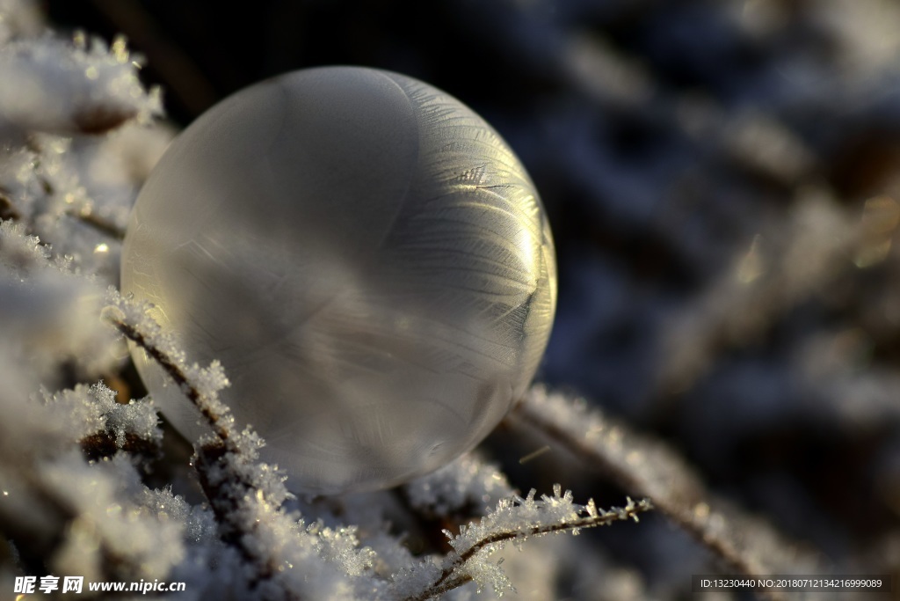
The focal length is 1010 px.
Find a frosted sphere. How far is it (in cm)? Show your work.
Position in the image: (344, 272)
Opposite edges: (183, 135), (507, 409)
Size in pixels = √((507 - 183)² + (409 - 135)²) = 424 px
True size ≈ 3.9 cm
Distance = focal length × true size / size in pixels = 1010 × 3.9 / 424 = 9.3 cm
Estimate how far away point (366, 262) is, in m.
0.089
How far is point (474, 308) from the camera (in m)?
0.093
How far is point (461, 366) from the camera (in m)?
0.094
